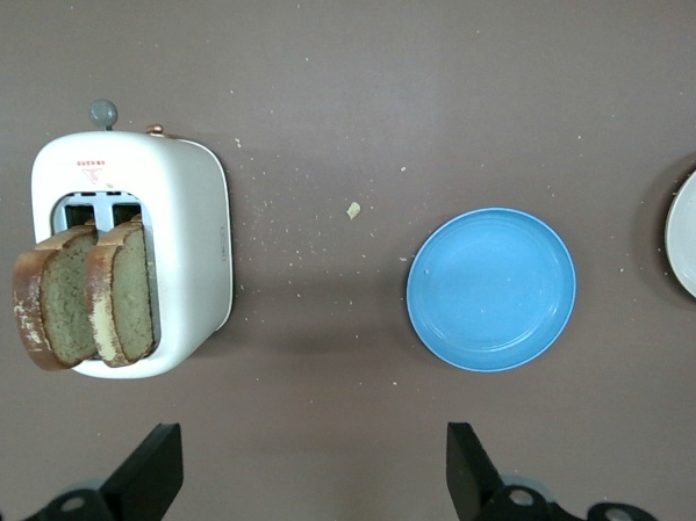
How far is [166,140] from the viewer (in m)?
0.417

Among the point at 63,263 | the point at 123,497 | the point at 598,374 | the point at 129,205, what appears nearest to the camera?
the point at 123,497

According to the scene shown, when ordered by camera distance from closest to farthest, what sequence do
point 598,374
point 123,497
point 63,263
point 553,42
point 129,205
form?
point 123,497 < point 63,263 < point 129,205 < point 553,42 < point 598,374

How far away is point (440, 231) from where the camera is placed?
1.706 ft

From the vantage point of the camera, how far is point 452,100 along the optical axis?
1.679 feet

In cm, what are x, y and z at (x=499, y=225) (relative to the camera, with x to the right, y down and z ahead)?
(17.6, -4.1, 52.7)

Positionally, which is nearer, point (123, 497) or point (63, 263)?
point (123, 497)

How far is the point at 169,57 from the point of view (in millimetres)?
506

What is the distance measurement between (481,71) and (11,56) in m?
0.535

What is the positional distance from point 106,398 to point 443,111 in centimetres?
55.4

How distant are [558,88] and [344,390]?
0.440 m

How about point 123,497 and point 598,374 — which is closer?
point 123,497

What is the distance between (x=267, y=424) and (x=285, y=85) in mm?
422

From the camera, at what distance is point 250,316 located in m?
0.559

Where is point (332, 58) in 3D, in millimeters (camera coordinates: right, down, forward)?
(-17, -227, 505)

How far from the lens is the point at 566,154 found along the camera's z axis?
52.1 centimetres

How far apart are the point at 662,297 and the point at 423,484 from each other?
385mm

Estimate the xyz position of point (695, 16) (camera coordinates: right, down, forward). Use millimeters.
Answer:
(379, -266, 494)

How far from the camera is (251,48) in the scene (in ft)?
1.653

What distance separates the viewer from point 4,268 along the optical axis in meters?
0.551

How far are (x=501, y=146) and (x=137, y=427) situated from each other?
580 mm

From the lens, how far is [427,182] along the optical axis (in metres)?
0.529

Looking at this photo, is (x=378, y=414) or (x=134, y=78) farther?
(x=378, y=414)
